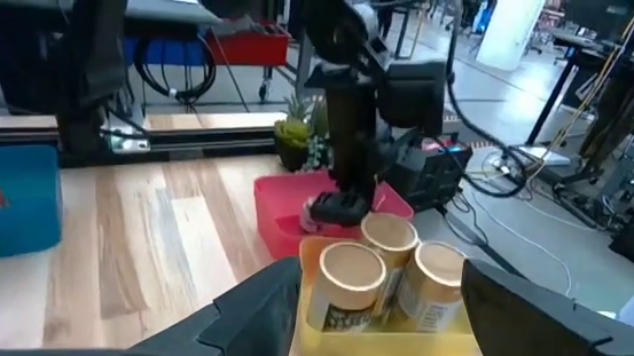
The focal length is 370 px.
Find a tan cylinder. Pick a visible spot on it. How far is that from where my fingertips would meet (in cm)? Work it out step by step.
Where the fingertips would meet: at (384, 271), depth: about 10.9 cm
Tan cylinder: at (351, 275), depth: about 32.0 cm
Forward = object depth - fingertip depth = 32.0 - 10.9 = 21.1 cm
Right of the fingertips: about -0.8 cm
Down from the fingertips: about 3.9 cm
Straight-line distance = sqrt(forward^2 + right^2 + down^2) = sqrt(21.1^2 + (-0.8)^2 + 3.9^2) = 21.5 cm
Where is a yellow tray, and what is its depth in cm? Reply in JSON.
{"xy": [369, 350], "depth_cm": 34.3}
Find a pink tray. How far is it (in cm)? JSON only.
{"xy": [282, 190], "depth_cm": 51.1}
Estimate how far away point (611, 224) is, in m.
2.53
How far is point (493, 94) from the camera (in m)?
4.69
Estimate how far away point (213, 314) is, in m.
0.07
